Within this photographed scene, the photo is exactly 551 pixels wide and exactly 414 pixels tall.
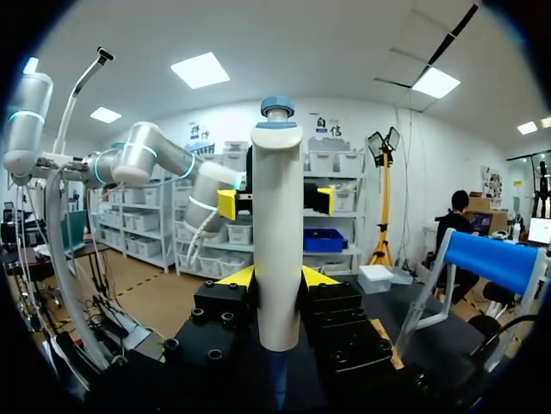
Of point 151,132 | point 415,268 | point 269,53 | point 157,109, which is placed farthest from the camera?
point 157,109

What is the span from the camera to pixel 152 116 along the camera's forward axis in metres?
2.62

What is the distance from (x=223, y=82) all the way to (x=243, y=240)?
2.09 m

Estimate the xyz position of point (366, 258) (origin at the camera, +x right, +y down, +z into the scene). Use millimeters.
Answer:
(1215, 792, 2238)

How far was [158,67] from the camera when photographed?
1401 mm

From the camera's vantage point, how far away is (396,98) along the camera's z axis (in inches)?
78.94

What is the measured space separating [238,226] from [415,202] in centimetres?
254.5

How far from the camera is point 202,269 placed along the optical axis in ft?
6.63

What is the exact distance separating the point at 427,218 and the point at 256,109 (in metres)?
3.17

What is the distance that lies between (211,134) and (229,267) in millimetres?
1976

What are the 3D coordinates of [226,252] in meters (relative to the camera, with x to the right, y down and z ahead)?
(-0.700, 0.681, 2.302)

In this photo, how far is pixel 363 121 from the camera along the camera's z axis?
2288mm

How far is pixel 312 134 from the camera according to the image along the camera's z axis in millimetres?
2383

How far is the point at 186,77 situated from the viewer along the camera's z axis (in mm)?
1697

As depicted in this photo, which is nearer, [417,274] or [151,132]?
[151,132]

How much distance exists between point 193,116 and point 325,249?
9.543ft

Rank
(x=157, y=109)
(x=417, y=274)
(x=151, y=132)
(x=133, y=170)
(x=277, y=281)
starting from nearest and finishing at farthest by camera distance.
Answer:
1. (x=277, y=281)
2. (x=133, y=170)
3. (x=151, y=132)
4. (x=417, y=274)
5. (x=157, y=109)

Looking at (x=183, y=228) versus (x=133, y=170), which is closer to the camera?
(x=133, y=170)

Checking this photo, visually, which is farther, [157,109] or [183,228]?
[157,109]

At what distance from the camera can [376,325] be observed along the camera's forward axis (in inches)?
10.16

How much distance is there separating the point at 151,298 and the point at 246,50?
2840mm

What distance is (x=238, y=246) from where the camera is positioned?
6.586ft

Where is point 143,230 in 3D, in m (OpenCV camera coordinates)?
(-2.096, 0.453, 2.209)
